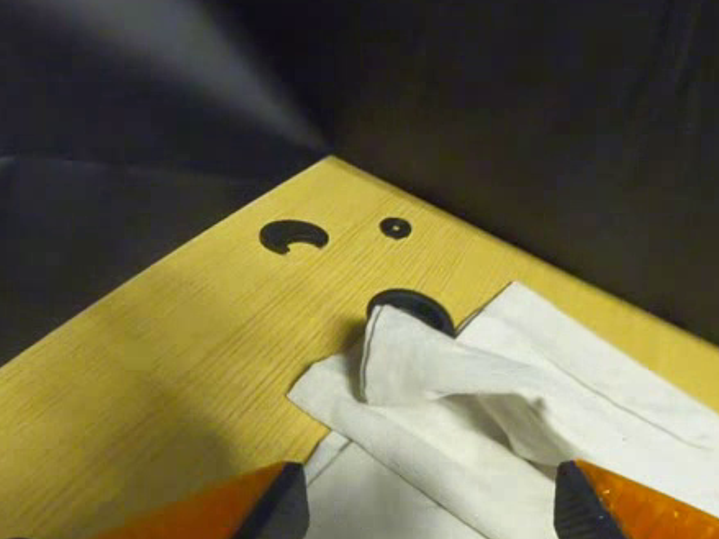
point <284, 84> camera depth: 369 millimetres
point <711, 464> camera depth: 245 millimetres
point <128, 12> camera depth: 325 millimetres
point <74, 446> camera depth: 198 millimetres
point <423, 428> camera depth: 246 millimetres
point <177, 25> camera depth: 337 millimetres
